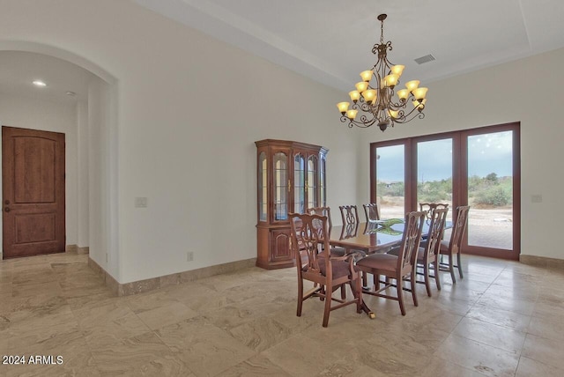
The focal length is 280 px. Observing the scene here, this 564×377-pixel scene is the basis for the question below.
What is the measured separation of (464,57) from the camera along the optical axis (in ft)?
16.3

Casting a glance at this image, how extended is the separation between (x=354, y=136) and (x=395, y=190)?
158 cm

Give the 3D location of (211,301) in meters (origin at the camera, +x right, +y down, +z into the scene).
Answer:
(-0.79, 1.26, 3.11)

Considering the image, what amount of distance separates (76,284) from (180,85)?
9.72 feet

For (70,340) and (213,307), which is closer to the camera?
(70,340)

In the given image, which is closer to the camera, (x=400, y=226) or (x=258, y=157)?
(x=400, y=226)

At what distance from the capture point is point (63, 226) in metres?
5.68

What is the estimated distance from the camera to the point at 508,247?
4.99 meters

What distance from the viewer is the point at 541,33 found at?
4051 mm

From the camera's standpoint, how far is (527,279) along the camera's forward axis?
3820mm

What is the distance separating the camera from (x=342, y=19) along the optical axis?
3.91 meters

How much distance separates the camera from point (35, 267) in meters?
4.52

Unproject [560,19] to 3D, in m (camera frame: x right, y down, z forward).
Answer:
(3.71, -2.25, 3.73)

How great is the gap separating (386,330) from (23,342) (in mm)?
3023

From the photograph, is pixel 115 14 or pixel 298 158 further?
pixel 298 158

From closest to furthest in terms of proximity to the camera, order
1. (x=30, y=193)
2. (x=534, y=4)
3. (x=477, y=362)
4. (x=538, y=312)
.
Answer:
1. (x=477, y=362)
2. (x=538, y=312)
3. (x=534, y=4)
4. (x=30, y=193)

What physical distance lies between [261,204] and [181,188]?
1.32 meters

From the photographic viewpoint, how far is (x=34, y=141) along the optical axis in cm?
539

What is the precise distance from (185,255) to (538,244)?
561cm

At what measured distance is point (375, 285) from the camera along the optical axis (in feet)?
10.8

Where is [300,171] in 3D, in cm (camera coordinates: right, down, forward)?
(33, -30, 480)

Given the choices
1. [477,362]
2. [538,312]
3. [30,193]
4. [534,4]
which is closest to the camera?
[477,362]

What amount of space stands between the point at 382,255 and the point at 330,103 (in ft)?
13.2
